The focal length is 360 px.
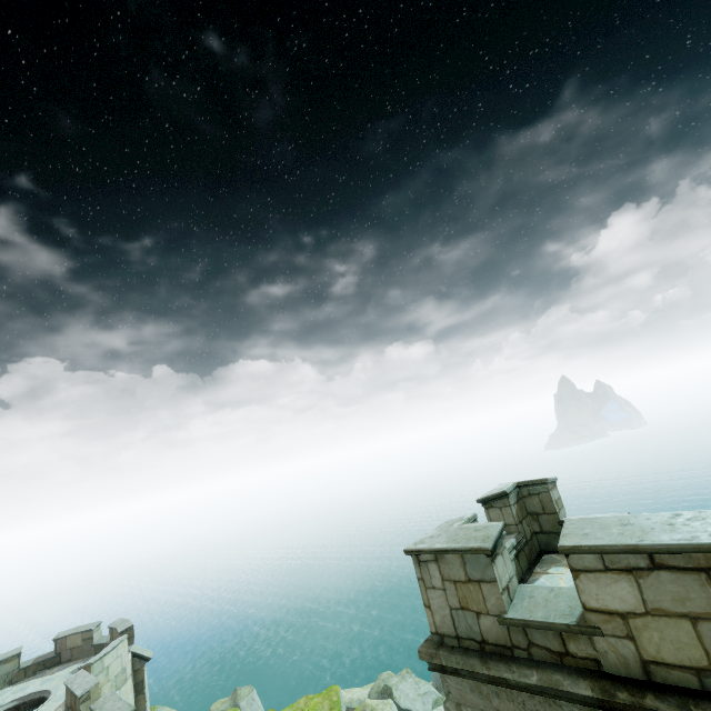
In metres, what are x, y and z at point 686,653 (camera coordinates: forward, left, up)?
(3.28, -3.05, -2.75)

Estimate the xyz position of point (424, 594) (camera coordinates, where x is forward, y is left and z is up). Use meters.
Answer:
(5.07, -0.99, -3.42)

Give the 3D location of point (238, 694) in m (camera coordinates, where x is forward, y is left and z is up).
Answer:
(32.16, 10.60, -30.70)

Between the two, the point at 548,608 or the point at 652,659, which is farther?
the point at 548,608

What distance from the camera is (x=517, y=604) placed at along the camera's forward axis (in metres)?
4.45

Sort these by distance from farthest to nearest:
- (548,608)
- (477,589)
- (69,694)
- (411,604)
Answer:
(411,604), (69,694), (477,589), (548,608)

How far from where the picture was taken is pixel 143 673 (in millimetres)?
17781

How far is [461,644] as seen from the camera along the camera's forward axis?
4.70 meters

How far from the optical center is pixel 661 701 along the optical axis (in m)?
3.28

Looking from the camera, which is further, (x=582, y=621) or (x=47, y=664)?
(x=47, y=664)

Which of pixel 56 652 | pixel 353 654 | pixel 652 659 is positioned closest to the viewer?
pixel 652 659

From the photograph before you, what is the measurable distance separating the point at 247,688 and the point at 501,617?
4134 centimetres

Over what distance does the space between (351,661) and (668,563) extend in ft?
227

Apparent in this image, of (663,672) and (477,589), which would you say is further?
(477,589)

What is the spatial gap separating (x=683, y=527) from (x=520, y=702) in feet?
9.25

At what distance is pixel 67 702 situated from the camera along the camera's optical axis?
45.5 feet

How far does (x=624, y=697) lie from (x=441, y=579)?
81.0 inches

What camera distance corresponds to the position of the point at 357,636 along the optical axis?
201 feet

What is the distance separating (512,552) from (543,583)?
1.97 feet

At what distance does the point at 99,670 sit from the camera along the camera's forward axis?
51.1ft

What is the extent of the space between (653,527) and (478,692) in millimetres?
3062

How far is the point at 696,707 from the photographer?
3.13 m

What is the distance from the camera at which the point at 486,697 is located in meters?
4.46
